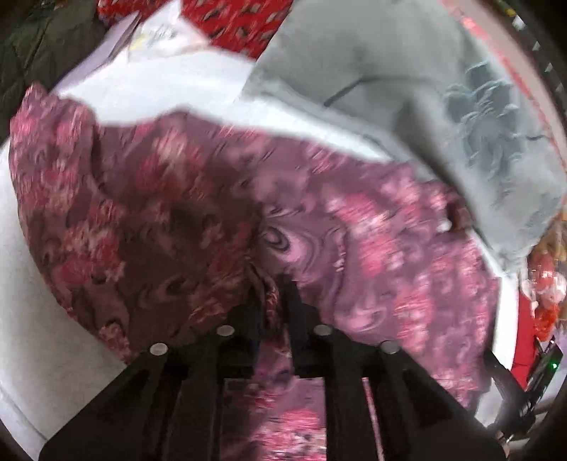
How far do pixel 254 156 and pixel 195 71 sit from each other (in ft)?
0.69

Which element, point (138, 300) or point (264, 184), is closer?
point (138, 300)

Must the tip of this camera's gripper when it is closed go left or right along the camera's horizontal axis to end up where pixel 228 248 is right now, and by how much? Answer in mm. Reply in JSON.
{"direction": "left", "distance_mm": 25}

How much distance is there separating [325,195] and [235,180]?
0.06 metres

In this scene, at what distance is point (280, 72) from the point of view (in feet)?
0.66

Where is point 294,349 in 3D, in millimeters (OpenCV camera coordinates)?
(7, 41, 71)

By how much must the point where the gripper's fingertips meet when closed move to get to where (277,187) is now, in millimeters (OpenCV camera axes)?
(1, -65, 7)

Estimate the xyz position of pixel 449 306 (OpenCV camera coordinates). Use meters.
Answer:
(0.160, 0.066, 0.146)

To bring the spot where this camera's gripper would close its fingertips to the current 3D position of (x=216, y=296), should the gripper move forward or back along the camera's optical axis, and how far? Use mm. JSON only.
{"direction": "back", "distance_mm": 26}

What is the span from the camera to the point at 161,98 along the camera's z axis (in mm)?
184

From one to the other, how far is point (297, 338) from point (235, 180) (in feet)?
0.33

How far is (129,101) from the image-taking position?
0.562 ft

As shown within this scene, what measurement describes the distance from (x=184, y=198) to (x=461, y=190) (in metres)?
0.33

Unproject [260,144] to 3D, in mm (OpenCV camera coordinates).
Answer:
(-10, -65, 150)

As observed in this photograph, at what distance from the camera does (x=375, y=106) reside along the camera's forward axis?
0.20 m

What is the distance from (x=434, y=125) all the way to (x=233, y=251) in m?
0.25

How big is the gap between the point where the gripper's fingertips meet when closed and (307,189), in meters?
0.07

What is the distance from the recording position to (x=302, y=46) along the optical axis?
172mm

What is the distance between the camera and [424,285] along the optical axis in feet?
0.47

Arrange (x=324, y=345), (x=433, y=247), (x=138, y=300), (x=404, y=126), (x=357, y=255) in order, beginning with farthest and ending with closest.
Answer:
(x=404, y=126) > (x=433, y=247) > (x=357, y=255) > (x=138, y=300) > (x=324, y=345)

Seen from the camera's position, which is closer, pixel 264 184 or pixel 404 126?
pixel 264 184

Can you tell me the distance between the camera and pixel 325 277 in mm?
118

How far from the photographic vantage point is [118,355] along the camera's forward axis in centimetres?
7.4

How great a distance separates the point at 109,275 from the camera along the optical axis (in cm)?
8.6

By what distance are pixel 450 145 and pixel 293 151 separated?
0.21m

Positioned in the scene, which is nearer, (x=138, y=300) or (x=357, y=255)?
(x=138, y=300)

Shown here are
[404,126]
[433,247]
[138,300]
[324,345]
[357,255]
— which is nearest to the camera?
[324,345]
